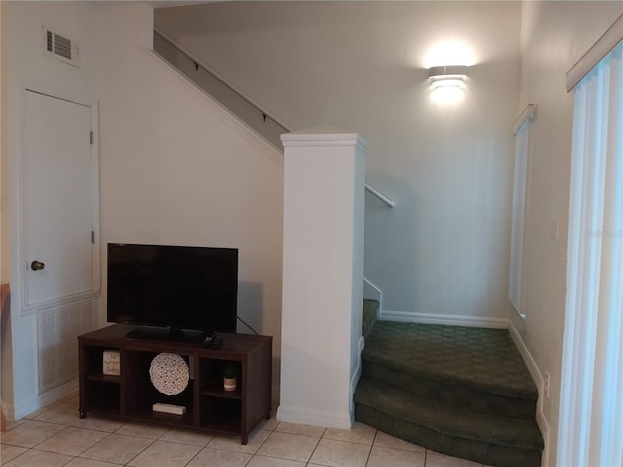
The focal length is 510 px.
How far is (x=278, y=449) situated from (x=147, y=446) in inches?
28.8

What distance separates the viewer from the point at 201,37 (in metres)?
4.45

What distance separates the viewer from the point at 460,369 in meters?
3.02

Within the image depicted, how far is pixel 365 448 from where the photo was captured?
279cm

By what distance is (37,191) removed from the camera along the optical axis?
3172 mm

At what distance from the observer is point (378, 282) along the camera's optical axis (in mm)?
4180

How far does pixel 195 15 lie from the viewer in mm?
4457

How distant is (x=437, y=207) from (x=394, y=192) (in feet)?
1.19

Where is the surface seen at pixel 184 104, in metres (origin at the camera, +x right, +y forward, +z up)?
(-0.88, 3.50, 0.89)

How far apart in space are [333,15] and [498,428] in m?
3.28

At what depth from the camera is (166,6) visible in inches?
143

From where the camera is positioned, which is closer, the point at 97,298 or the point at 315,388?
the point at 315,388

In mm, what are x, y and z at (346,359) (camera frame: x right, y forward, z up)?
(206, 3016, -751)

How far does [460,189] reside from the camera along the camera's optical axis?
13.0 feet

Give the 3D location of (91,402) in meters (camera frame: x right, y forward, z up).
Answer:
(-1.38, 3.17, -1.06)

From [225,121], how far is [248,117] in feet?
3.43

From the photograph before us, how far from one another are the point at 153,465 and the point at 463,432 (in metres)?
1.62

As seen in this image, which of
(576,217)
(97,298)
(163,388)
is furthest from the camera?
(97,298)

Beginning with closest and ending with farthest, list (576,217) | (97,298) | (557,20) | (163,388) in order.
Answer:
1. (576,217)
2. (557,20)
3. (163,388)
4. (97,298)

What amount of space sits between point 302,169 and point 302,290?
2.38ft

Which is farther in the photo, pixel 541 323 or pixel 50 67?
pixel 50 67

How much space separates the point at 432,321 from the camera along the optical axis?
409 centimetres

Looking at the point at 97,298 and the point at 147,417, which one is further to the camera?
the point at 97,298
